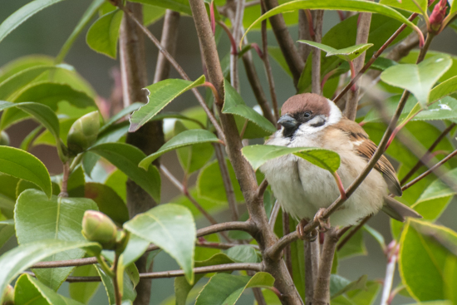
estimated 3D distance, the surface at (x=337, y=65) to the sparrow at (x=318, y=181) - 3 inches
more distant of the sparrow at (x=318, y=181) / the camellia leaf at (x=51, y=227) - the sparrow
more remote of the surface at (x=184, y=248) and the surface at (x=337, y=65) - the surface at (x=337, y=65)
line length the surface at (x=141, y=204) to the camellia leaf at (x=51, y=227) - 5 inches
depth to the surface at (x=296, y=179) - 20 inches
Euclidean distance the surface at (x=296, y=179) to the surface at (x=184, y=248) - 8 inches
the surface at (x=141, y=204) distance from lens - 21 inches
